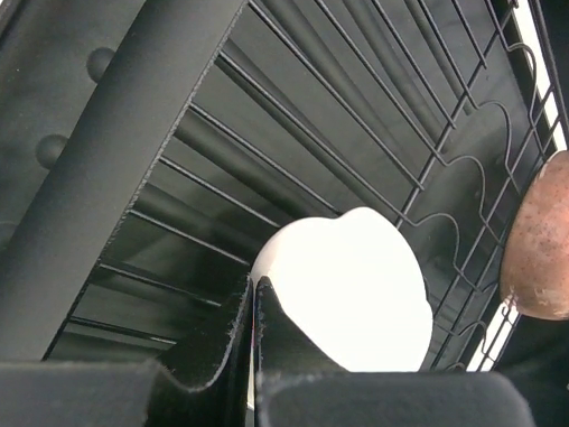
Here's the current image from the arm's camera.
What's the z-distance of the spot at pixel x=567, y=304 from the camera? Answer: about 11.5 inches
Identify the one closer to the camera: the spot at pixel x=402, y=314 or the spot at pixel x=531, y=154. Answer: the spot at pixel x=402, y=314
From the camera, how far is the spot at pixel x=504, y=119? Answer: about 10.9 inches
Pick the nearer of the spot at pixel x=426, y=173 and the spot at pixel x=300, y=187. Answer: the spot at pixel x=300, y=187
